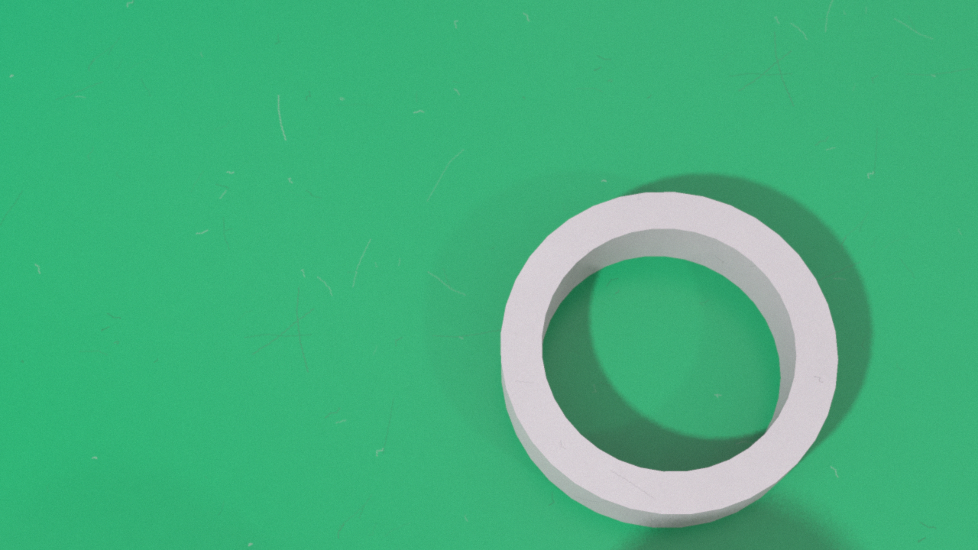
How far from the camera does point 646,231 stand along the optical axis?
40.6 centimetres

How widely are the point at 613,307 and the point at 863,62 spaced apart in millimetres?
125

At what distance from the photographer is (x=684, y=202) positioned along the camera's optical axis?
16.03 inches

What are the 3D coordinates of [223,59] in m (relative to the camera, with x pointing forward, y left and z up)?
(0.454, 0.092, 0.075)

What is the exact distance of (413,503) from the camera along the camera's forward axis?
1.314ft

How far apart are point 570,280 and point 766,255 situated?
0.200 feet

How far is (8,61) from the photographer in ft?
1.495

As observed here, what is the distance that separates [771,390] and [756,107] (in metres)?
0.099

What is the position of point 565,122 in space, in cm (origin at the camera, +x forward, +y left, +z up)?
(44.4, -2.6, 5.2)

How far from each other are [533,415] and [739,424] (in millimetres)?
69

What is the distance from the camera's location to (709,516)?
38.4 cm

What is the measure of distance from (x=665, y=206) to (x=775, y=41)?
0.088 m

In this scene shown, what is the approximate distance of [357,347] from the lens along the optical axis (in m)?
0.418

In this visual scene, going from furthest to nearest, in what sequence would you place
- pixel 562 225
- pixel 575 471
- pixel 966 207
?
pixel 966 207, pixel 562 225, pixel 575 471

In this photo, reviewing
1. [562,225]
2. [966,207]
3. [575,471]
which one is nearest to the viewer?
[575,471]

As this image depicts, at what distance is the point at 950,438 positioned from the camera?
40.5cm

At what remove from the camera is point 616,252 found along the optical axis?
1.368 feet

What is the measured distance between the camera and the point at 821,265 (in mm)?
425

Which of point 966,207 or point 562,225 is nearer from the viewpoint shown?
point 562,225

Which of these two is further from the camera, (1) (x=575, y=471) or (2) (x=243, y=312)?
(2) (x=243, y=312)

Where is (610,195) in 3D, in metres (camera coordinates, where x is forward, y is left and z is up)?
(0.435, -0.040, 0.026)
